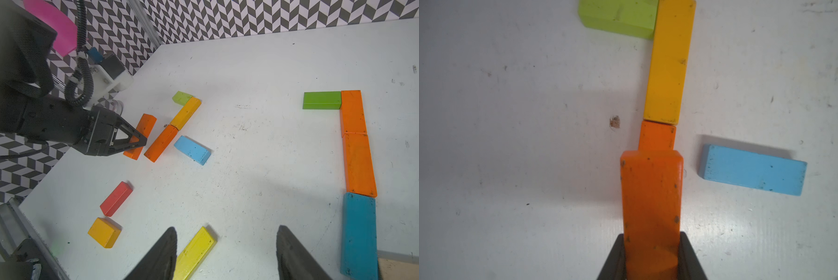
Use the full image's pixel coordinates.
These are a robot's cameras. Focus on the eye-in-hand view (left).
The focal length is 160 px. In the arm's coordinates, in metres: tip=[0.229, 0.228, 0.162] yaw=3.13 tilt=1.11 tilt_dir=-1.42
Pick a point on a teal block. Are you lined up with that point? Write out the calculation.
Teal block: pixel (358, 232)
Spot straight below the gripper: (255, 253)
Offset right in the image ≈ 0.120 m
Offset up in the image ≈ 0.016 m
Image right, in the arm's axes = (cos(yaw), sin(yaw)) = (cos(3.13), sin(3.13)) = (-1.000, 0.012)
Image up, in the arm's axes = (-sin(yaw), cos(yaw)) = (-0.012, -1.000)
Move = offset right · image right + offset up · image up = 0.120 · (-1.000, 0.012) + 0.016 · (-0.012, -1.000) = (-0.120, -0.015) m
New position = tip + move = (0.229, 0.228) + (-0.120, -0.015) = (0.109, 0.213) m
Distance to move = √((-0.120)² + (-0.015)²) = 0.121 m
Lined up (within 0.02 m)? 0.121 ≥ 0.02, so no
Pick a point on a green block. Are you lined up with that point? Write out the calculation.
Green block: pixel (321, 100)
Spot straight below the gripper: (255, 253)
Offset right in the image ≈ 0.148 m
Offset up in the image ≈ 0.214 m
Image right, in the arm's axes = (cos(yaw), sin(yaw)) = (cos(3.13), sin(3.13)) = (-1.000, 0.012)
Image up, in the arm's axes = (-sin(yaw), cos(yaw)) = (-0.012, -1.000)
Move = offset right · image right + offset up · image up = 0.148 · (-1.000, 0.012) + 0.214 · (-0.012, -1.000) = (-0.151, -0.212) m
New position = tip + move = (0.229, 0.228) + (-0.151, -0.212) = (0.078, 0.016) m
Distance to move = √((-0.151)² + (-0.212)²) = 0.260 m
Lined up (within 0.02 m)? 0.260 ≥ 0.02, so no
